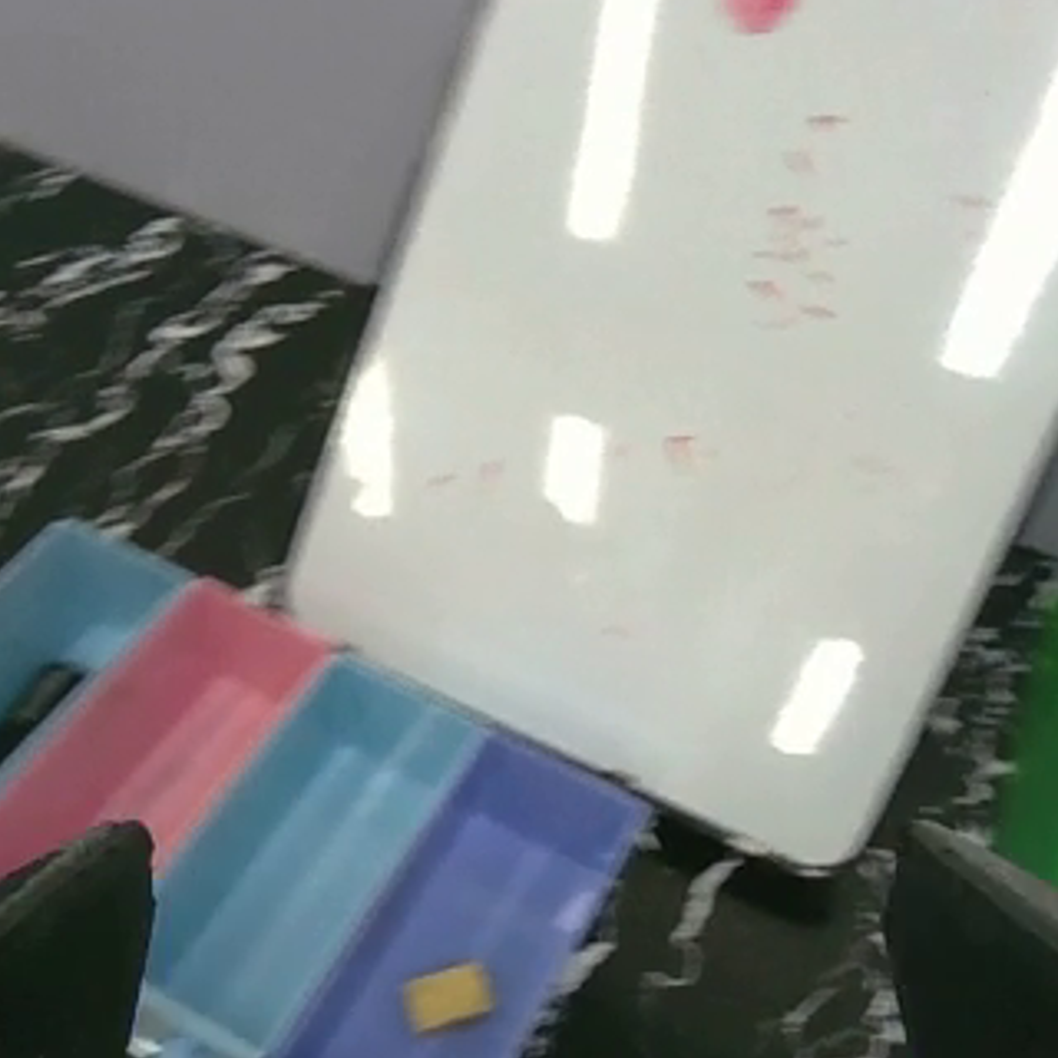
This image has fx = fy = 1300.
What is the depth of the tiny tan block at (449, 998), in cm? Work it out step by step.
Physical size: about 3.6 cm
Endpoints: (405, 1013), (489, 985)
Apparent size = sqrt((489 - 405)^2 + (1013 - 985)^2) = 89 px
Depth = focal length * physical size / apparent size = 1300 * 3.6 / 89 = 52.6 cm
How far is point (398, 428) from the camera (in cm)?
59.1
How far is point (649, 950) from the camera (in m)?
0.56
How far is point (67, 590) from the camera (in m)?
0.61
